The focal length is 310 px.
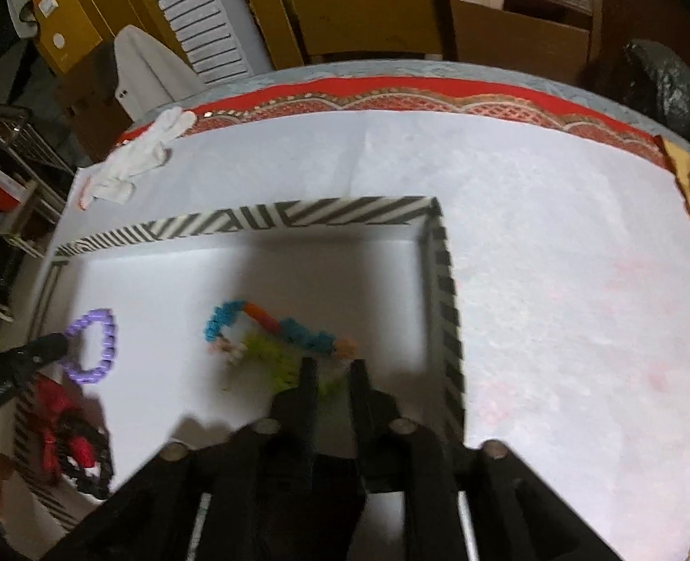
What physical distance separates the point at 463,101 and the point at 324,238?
0.641ft

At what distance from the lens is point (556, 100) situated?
218 millimetres

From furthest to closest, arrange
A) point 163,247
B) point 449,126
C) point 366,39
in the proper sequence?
1. point 366,39
2. point 449,126
3. point 163,247

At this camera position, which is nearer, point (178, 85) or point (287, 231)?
point (287, 231)

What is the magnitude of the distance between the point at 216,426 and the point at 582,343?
0.678ft

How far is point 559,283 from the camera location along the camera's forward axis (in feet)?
0.476

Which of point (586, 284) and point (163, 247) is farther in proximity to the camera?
point (163, 247)

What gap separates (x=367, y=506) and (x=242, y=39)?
1.042 meters

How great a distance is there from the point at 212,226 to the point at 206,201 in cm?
7.0

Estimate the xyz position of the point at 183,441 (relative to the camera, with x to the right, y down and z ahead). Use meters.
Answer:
(-0.090, 0.091, 0.136)

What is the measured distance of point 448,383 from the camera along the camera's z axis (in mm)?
110

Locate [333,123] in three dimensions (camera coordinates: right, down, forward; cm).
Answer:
(-0.8, -13.5, 23.6)

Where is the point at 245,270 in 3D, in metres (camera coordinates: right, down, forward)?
(-0.060, -0.006, 0.177)

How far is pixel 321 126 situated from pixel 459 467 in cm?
25.5

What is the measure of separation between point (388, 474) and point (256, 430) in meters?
0.037

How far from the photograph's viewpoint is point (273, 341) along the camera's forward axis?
0.153 metres

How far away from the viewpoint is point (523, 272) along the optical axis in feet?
0.498

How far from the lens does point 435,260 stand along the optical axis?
139 millimetres

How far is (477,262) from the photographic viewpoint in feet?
0.524

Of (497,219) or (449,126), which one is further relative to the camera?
(449,126)

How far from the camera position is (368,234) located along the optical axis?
16.4cm

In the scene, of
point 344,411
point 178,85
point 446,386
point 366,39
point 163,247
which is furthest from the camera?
point 178,85

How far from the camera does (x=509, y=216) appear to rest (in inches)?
6.67
